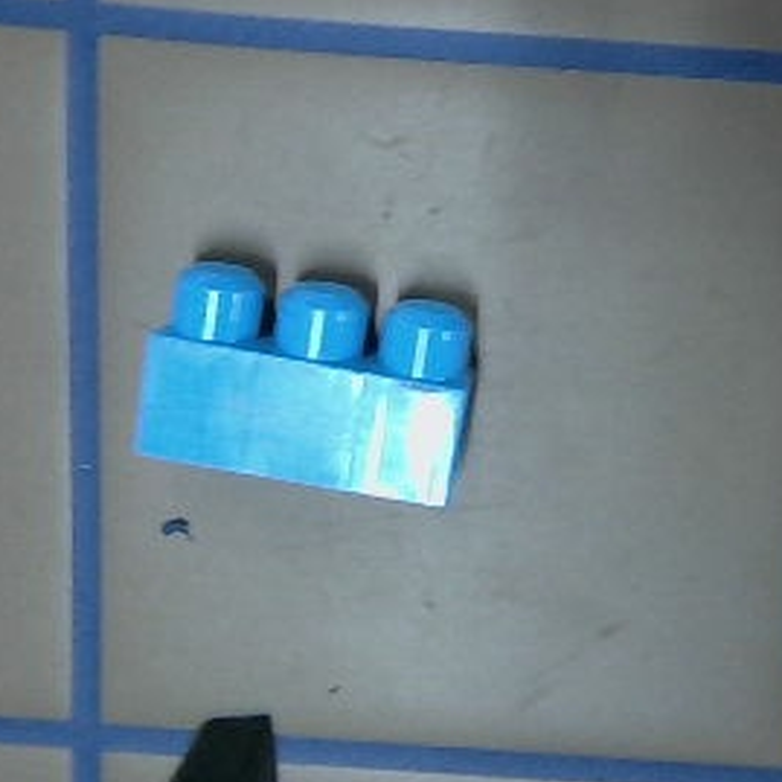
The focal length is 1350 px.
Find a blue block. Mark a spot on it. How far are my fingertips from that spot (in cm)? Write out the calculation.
Where the fingertips would meet: at (696, 736), depth ≈ 16.0 cm
Blue block: at (289, 405), depth ≈ 40.1 cm
Forward = object depth - fingertip depth = 40.1 - 16.0 = 24.1 cm
Right of the fingertips ≈ -10.2 cm
Down from the fingertips ≈ -1.2 cm
Straight-line distance = √(forward² + right² + down²) = √(24.1² + (-10.2)² + (-1.2)²) = 26.2 cm
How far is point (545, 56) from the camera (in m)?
0.414
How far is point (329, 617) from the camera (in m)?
0.443
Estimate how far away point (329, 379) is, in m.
0.399
